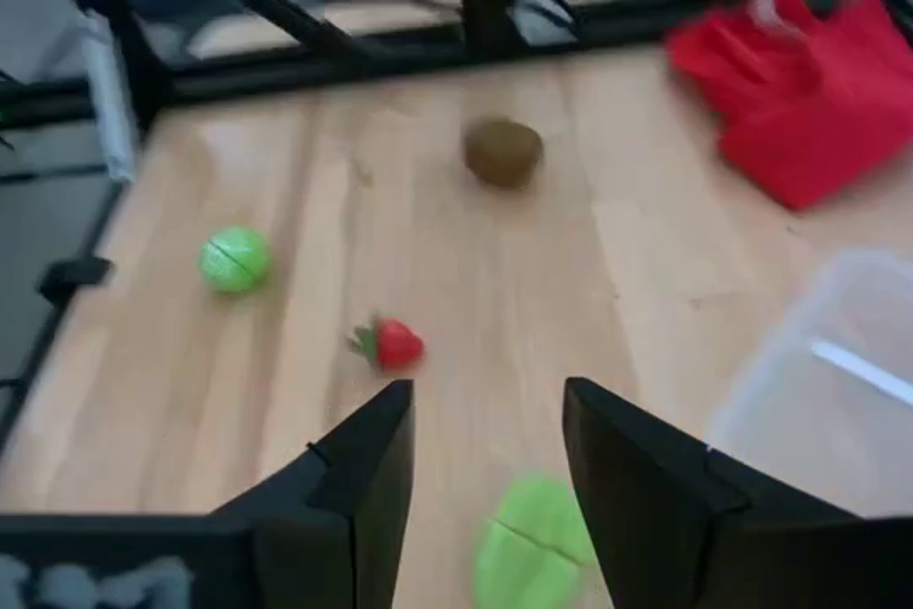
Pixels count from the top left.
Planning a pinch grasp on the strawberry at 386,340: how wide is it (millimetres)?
39
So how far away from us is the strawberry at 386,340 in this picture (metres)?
0.346
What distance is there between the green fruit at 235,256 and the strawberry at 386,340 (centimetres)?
13.6
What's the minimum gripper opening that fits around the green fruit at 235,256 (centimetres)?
4.9
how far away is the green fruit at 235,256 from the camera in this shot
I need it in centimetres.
39.5
